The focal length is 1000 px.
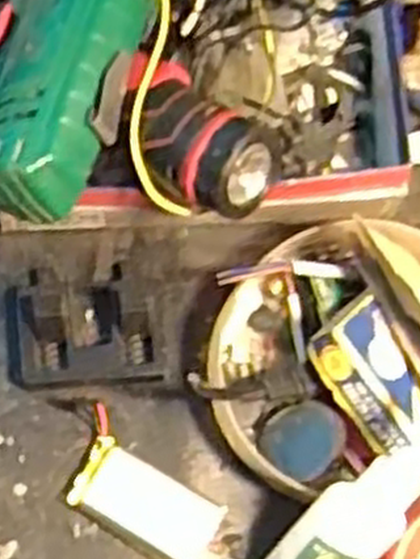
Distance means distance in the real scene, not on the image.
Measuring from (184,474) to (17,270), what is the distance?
127 mm

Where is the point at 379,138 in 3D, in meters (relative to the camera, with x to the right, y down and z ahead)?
(0.086, -0.071, 0.529)

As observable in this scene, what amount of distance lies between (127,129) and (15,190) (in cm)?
7.0

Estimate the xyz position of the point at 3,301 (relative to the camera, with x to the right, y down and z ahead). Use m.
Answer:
(-0.100, 0.010, 0.478)

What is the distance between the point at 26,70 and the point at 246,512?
0.716 ft

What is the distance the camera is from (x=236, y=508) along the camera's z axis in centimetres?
45.7

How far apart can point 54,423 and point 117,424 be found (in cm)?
3.0

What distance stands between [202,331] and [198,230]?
0.169 ft

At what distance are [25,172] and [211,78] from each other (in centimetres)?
13.2

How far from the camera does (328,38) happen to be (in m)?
0.54

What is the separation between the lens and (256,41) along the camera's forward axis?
1.552ft

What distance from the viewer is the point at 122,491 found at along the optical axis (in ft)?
1.47

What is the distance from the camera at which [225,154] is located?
16.09 inches

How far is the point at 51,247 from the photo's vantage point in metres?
0.49

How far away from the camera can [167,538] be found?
444 millimetres

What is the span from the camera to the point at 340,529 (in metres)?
0.42

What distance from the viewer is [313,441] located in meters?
0.45

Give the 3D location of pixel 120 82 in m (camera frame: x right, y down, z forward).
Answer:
(-0.037, -0.079, 0.412)
